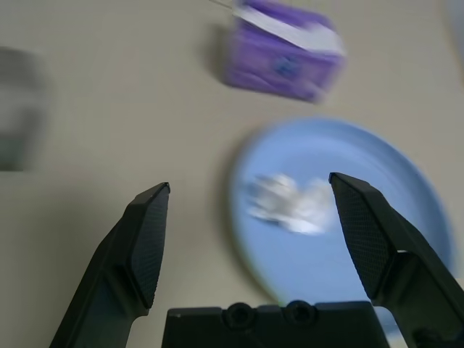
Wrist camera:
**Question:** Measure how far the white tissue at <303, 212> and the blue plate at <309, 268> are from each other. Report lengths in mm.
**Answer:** 48 mm

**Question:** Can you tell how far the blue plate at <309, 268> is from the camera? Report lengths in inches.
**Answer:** 9.4 in

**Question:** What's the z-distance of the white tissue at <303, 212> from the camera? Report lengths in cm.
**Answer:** 25.5 cm

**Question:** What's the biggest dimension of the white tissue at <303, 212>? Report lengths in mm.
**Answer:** 78 mm

